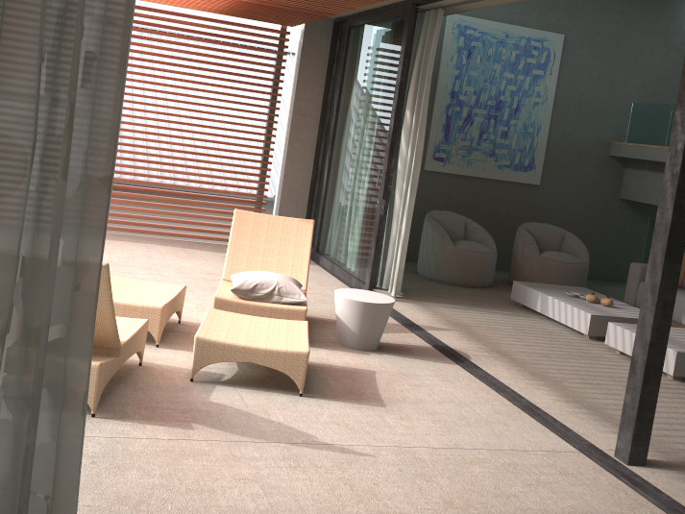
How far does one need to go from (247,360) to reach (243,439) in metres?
0.81

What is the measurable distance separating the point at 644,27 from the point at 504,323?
19.0 ft

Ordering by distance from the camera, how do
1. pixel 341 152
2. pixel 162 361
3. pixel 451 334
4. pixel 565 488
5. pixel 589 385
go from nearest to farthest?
pixel 565 488
pixel 162 361
pixel 589 385
pixel 451 334
pixel 341 152

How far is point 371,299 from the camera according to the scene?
6.50m

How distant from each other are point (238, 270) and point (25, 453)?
5.08 m

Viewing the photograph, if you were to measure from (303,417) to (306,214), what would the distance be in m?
6.05

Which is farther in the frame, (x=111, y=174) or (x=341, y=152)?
(x=341, y=152)

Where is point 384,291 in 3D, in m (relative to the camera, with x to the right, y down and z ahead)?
(0.44, 0.36, 8.95)

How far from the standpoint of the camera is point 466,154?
36.9 feet

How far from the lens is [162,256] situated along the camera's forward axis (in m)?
9.15

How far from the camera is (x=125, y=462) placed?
3922 millimetres

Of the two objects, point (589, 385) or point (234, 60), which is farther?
point (234, 60)

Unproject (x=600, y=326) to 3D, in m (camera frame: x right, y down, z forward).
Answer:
(2.40, 0.63, 8.07)

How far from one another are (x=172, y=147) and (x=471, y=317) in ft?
24.2

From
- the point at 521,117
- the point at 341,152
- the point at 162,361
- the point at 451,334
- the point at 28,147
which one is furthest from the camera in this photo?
the point at 521,117

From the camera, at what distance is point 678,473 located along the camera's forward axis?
4.90 m

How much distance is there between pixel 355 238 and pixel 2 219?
7.28m

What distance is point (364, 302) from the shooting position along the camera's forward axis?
20.9 ft

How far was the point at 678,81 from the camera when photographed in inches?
475

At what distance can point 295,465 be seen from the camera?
420 cm

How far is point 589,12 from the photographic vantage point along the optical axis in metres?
11.4

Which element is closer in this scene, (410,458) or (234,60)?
(410,458)

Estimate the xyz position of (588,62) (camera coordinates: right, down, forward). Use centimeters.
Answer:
(336, -265, 1158)
